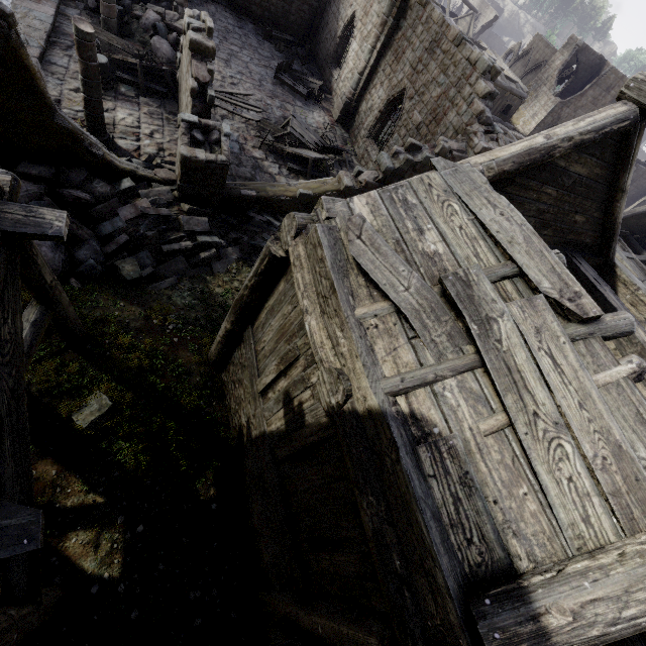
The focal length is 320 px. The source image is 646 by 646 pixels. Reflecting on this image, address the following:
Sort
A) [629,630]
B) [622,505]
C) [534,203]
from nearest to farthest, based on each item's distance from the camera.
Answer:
[629,630]
[622,505]
[534,203]

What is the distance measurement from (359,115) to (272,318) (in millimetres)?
18128

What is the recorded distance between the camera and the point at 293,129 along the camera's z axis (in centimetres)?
1568

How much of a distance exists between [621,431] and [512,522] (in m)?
1.30

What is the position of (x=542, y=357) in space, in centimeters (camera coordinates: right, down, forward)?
(211, 34, 311)

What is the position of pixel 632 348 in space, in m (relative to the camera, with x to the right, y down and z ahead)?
(6.13, 0.51, 6.40)

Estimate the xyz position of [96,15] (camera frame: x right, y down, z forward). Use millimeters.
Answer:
(-10611, -14392, 15125)

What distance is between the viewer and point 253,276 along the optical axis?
5.52m

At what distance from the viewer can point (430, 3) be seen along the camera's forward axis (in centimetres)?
1399

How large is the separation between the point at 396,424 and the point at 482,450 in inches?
31.2

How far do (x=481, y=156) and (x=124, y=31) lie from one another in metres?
19.4

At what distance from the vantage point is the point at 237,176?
1342 cm

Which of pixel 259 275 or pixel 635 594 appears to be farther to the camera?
pixel 259 275

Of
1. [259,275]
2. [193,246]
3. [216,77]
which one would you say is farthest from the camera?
[216,77]

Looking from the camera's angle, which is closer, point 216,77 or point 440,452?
point 440,452

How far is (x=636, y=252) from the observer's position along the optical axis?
22.4 metres

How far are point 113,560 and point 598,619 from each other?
22.5 feet

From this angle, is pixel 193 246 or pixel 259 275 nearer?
pixel 259 275

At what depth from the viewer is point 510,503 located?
273cm

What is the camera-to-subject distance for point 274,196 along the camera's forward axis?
38.8 feet

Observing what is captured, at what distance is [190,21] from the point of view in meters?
10.1

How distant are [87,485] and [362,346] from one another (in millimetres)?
6114

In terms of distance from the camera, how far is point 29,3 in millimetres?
13039
